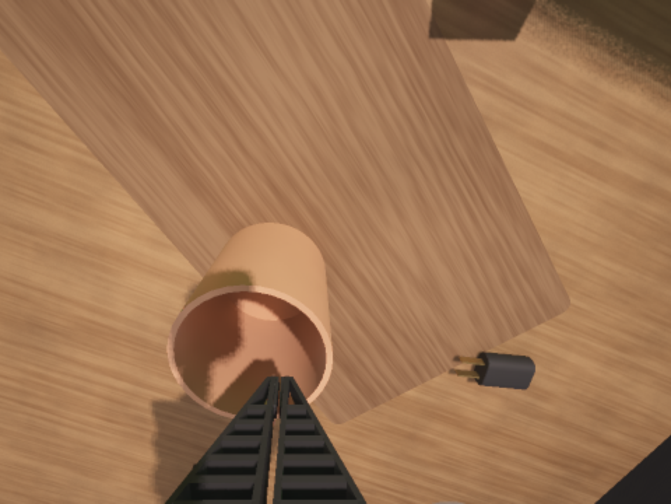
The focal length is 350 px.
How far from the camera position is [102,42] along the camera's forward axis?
7.43 inches

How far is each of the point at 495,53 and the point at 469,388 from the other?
0.245m

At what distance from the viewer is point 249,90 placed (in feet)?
0.669

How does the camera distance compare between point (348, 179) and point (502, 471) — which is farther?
point (502, 471)

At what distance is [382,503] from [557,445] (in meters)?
0.170

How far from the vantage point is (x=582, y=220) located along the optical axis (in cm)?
25.0

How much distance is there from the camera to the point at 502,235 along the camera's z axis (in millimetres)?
250

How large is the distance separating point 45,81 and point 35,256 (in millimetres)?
119

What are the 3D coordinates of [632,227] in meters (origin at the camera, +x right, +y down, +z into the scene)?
(0.201, -0.017, 0.254)

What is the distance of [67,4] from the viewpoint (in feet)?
0.594

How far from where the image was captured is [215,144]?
214mm

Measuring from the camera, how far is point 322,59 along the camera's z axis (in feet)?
0.660

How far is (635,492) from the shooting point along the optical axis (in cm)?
45.6

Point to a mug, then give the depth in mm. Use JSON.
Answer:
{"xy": [255, 324], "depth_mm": 249}

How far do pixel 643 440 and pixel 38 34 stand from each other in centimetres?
54.8

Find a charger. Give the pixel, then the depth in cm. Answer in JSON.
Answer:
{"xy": [499, 370], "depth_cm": 27.2}

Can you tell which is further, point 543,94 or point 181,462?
point 181,462

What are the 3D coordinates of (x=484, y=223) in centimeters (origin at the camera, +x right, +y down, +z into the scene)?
(9.9, -2.0, 24.5)

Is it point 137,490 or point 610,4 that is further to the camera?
point 137,490
